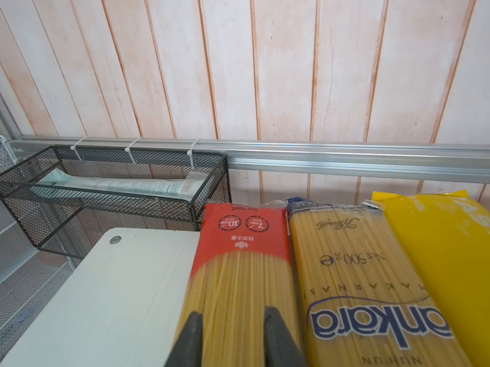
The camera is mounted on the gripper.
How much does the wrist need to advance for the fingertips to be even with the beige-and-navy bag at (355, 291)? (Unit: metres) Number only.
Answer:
0.057
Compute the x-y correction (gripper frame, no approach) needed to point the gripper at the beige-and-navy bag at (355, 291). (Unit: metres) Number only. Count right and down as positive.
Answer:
(0.086, 0.051)
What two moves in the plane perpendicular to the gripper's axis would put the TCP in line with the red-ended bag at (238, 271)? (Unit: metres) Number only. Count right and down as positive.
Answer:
(0.009, 0.055)
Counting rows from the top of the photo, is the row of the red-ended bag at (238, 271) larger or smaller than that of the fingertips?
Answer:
smaller
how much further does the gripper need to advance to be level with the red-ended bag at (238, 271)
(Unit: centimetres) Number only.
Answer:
7.8
